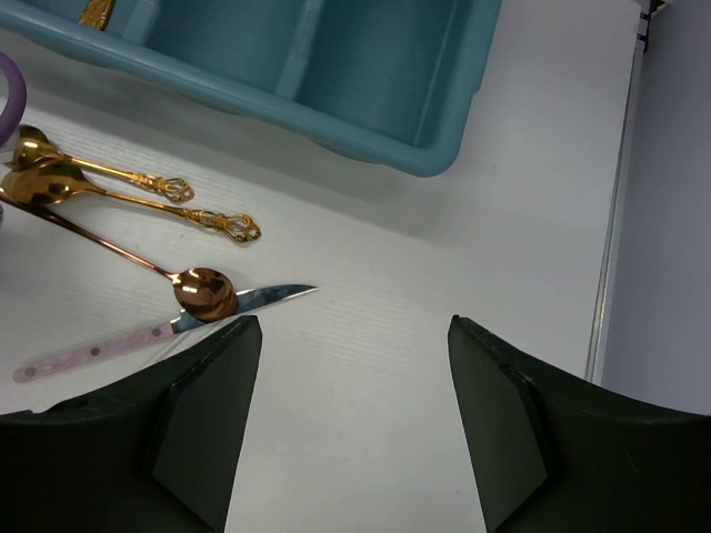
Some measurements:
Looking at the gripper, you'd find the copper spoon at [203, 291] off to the left in this shot.
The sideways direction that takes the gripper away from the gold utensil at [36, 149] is right.
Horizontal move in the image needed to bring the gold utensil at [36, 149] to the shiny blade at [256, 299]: right.
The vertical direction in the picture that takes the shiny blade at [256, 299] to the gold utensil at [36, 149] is up.
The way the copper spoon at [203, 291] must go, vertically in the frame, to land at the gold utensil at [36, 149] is up.
